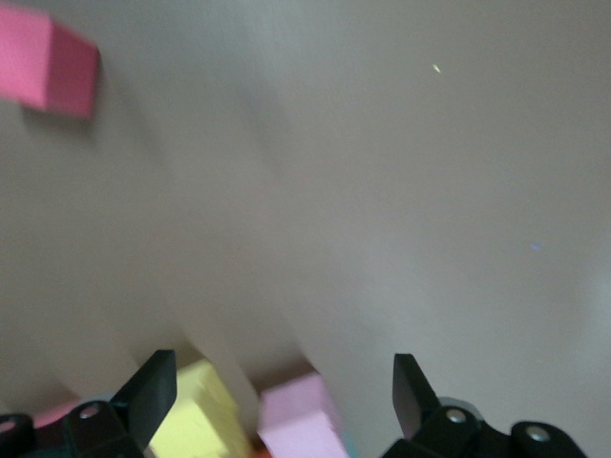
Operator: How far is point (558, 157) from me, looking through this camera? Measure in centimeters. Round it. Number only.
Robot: 35
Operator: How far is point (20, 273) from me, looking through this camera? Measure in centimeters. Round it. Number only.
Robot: 35
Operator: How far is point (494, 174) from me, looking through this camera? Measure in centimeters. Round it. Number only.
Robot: 35
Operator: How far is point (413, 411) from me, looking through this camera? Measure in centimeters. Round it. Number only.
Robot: 12
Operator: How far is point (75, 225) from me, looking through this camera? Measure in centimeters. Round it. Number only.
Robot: 34
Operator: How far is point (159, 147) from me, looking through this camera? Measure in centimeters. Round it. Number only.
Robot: 33
